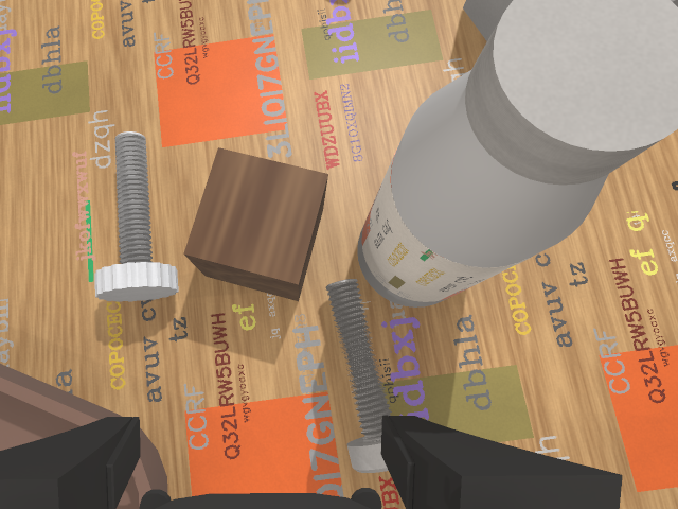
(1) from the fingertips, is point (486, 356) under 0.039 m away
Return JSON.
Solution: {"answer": false}
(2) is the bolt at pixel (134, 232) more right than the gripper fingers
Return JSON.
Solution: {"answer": false}
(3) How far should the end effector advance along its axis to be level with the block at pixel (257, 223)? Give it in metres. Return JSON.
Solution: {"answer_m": 0.029}
